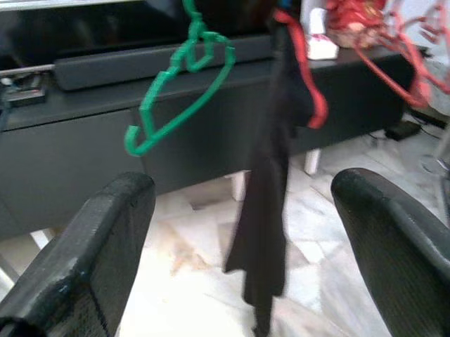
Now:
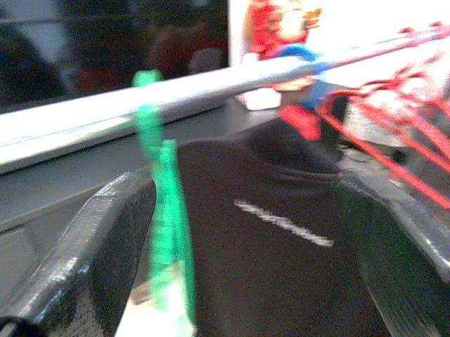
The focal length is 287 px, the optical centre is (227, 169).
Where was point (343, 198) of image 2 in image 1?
on the gripper
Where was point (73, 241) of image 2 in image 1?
on the gripper
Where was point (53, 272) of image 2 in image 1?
on the gripper
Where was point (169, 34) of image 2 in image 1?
out of view
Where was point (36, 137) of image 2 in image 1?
out of view
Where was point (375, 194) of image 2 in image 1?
on the gripper
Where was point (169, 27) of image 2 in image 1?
out of view
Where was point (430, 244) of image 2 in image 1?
on the gripper
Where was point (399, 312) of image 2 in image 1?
on the gripper
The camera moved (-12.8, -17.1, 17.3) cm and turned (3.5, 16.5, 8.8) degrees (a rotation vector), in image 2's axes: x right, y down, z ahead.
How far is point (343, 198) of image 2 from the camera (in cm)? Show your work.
Same point in image 1: it moves with the camera, so can't triangulate
Depth ~ 9.4 cm
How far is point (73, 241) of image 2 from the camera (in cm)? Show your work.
Same point in image 1: it moves with the camera, so can't triangulate
Depth ~ 6.0 cm
